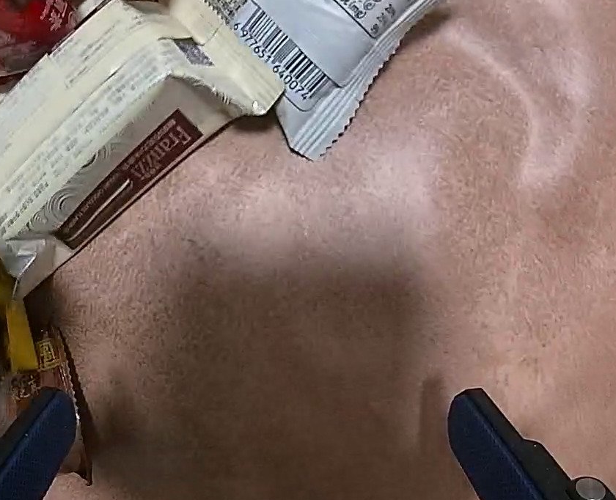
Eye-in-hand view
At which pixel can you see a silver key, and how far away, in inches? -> I can't see the silver key here.
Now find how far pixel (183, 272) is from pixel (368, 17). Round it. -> 3 in
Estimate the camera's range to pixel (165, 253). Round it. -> 5 in
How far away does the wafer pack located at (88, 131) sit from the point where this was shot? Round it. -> 4 in
